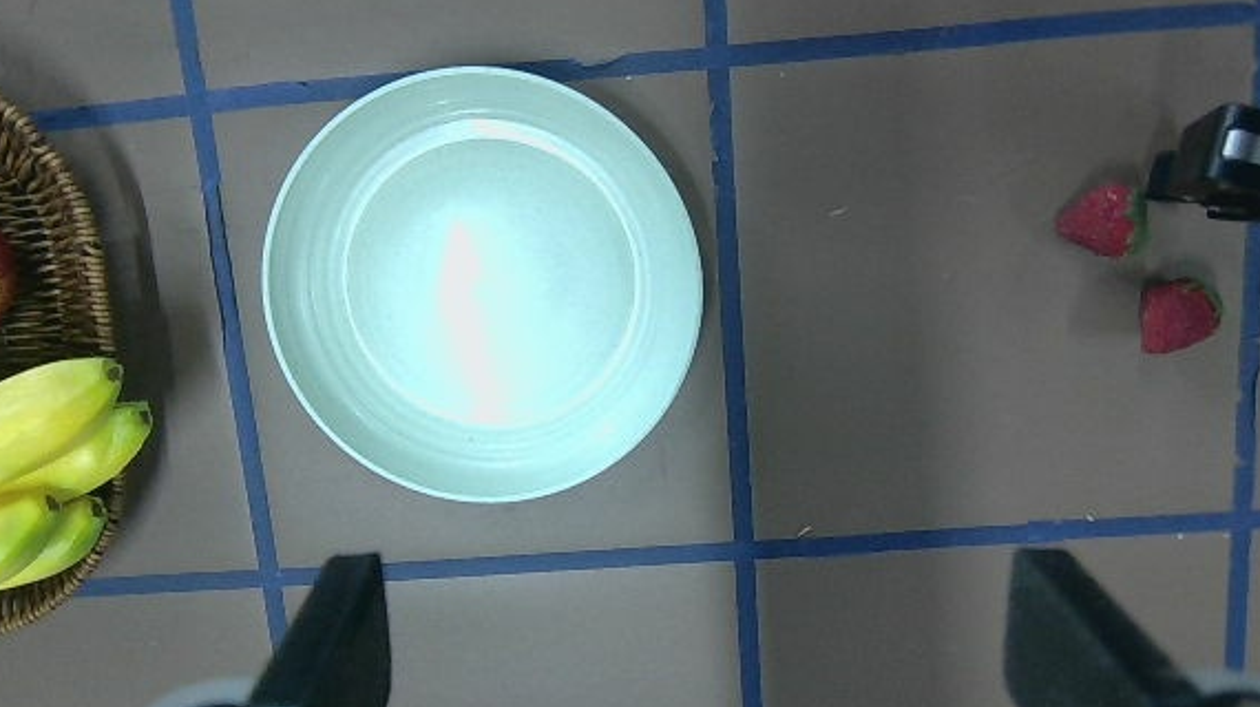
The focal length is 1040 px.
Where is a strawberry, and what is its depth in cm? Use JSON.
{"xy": [1181, 310], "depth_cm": 44.9}
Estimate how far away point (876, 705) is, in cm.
52.2
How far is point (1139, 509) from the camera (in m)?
0.49
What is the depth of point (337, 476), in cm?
50.7
